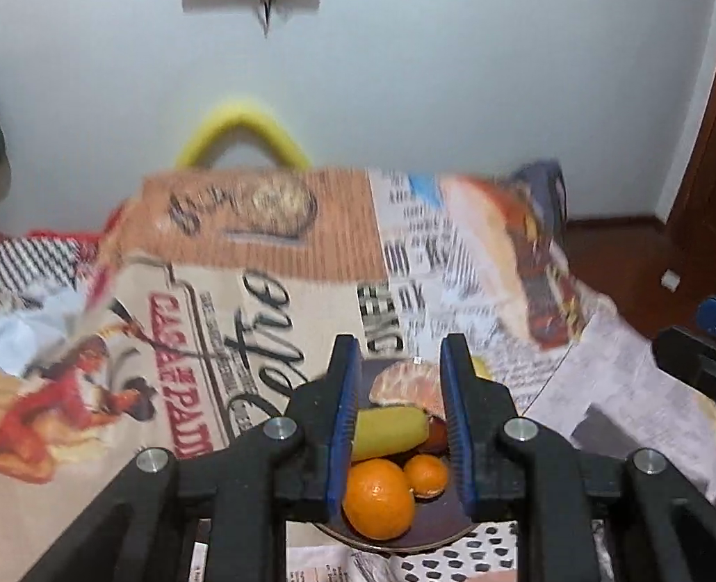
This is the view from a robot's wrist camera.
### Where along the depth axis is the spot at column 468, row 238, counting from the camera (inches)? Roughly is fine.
23 in

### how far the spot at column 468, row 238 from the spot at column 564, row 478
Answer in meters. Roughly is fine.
0.55 m

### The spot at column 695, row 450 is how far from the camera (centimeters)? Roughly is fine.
33 cm

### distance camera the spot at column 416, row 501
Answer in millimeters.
319 mm

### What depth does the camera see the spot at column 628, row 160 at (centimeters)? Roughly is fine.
165 cm

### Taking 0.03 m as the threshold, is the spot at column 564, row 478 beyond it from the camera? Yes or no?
Yes

